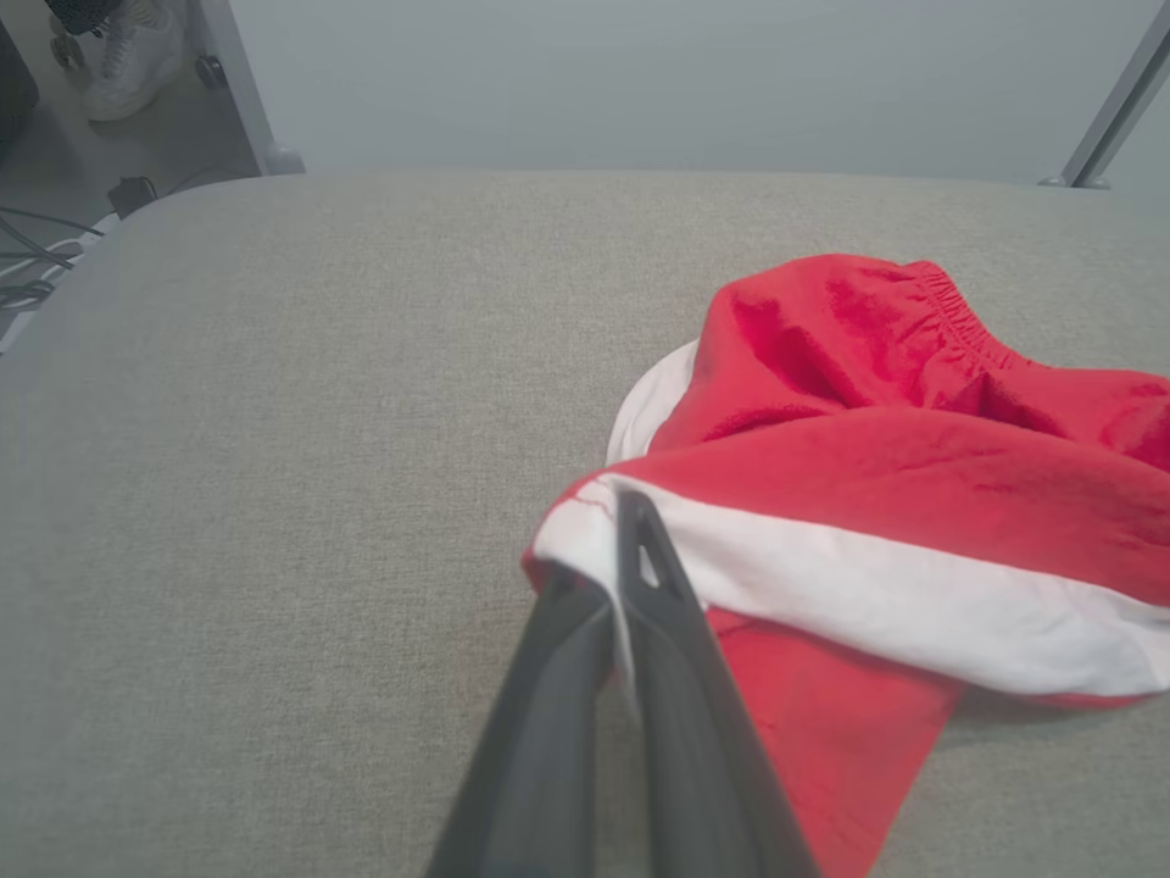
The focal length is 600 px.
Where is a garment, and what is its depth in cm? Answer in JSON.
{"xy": [964, 516], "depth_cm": 16.2}
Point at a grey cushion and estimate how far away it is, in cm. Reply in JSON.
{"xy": [190, 593], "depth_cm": 20.4}
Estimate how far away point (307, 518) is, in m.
0.223
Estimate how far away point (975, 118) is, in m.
0.679
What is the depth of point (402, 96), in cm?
62.2
